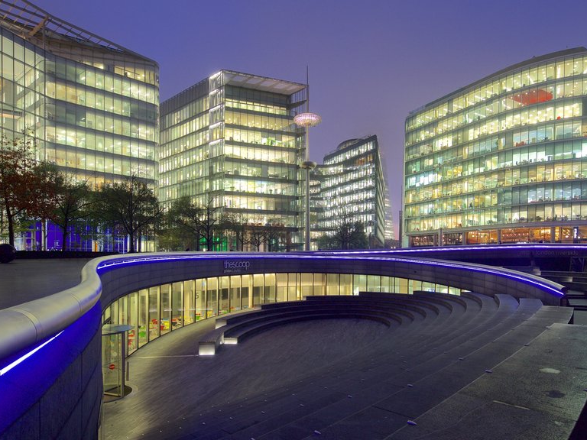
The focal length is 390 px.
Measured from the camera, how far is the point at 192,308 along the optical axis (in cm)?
3123

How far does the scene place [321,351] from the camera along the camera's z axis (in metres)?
19.5

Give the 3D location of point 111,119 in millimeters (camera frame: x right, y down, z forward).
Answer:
(-31295, -17432, 70469)

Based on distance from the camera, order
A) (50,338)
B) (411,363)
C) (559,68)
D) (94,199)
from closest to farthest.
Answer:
(50,338)
(411,363)
(94,199)
(559,68)

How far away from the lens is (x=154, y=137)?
76.5 m

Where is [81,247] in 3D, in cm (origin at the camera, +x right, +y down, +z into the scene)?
(-3422, 444, 6626)

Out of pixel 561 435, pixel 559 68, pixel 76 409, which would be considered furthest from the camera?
pixel 559 68

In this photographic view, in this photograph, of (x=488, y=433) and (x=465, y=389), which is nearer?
(x=488, y=433)

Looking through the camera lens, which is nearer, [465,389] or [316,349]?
[465,389]

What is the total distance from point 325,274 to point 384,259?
21.7 feet

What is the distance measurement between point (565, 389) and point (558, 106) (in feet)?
275

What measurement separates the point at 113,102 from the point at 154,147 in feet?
32.9

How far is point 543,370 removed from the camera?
5.82 metres

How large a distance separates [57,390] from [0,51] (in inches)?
2259

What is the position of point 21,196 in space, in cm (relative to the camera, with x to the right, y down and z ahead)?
(-2022, -173, 3078)

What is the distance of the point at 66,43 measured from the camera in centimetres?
7872

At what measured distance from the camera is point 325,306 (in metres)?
30.1

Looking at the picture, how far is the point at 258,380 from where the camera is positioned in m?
15.6

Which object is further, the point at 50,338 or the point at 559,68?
the point at 559,68

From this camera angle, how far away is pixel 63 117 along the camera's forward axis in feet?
209

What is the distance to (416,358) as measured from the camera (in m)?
9.37

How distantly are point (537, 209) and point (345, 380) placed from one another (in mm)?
78841

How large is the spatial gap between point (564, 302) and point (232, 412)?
12.8m
